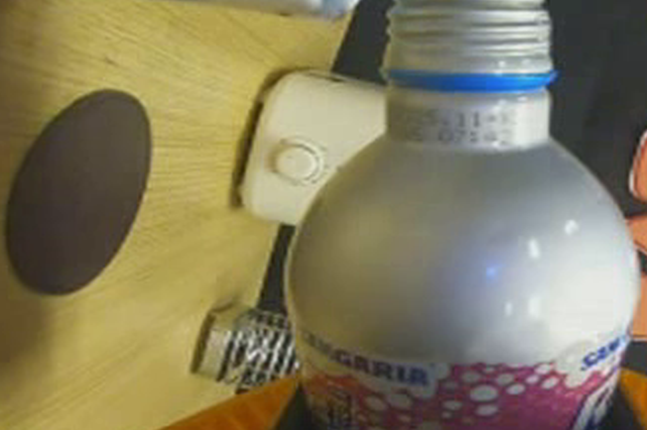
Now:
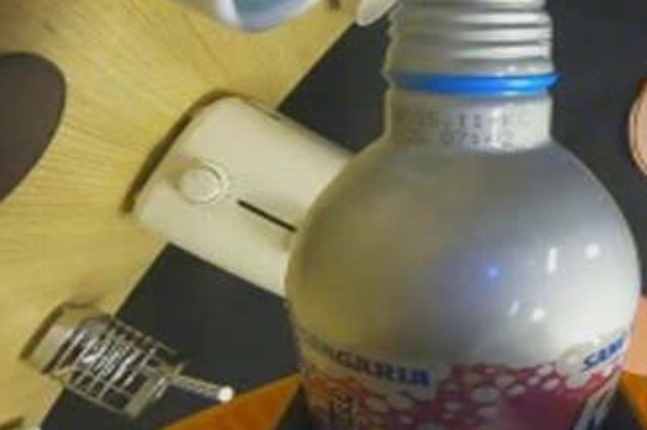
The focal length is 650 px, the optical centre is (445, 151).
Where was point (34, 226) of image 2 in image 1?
[158, 247]
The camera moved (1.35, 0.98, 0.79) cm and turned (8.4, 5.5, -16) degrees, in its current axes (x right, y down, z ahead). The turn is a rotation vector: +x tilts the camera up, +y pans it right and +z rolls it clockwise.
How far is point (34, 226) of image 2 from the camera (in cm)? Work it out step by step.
Same point in image 1: (158, 247)
Lens distortion: too large to triangulate
Depth ~ 28.6 cm
